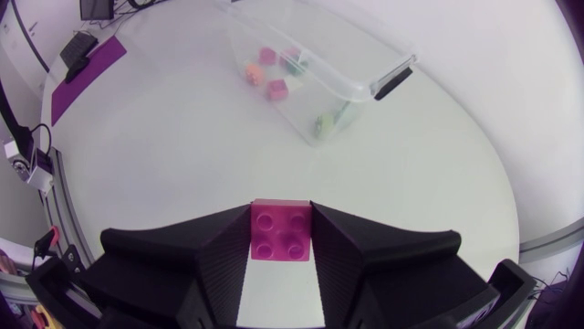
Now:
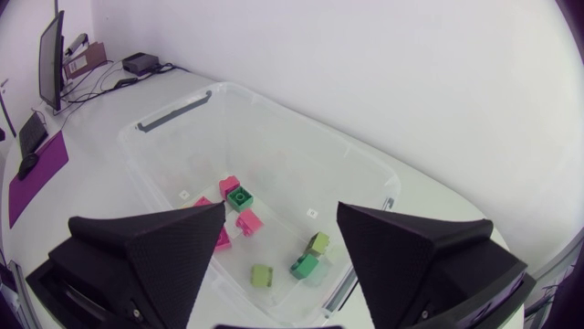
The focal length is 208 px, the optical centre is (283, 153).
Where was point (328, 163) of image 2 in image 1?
[373, 34]
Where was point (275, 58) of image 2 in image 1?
out of view
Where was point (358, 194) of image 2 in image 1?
[393, 58]
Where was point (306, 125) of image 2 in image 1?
[358, 8]
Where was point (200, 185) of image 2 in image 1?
hidden
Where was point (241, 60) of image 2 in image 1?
out of view
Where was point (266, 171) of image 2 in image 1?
[323, 43]
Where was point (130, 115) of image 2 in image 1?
[191, 13]
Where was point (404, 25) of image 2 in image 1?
out of view
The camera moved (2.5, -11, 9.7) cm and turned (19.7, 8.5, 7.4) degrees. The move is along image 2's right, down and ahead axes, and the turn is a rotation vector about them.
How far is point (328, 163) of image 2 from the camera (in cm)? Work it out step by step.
Match in image 1: (373, 34)
Lens distortion: too large to triangulate
Estimated depth: about 23.8 cm
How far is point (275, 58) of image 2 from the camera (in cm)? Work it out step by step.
Match in image 1: out of view, so can't triangulate
Estimated depth: about 52.9 cm
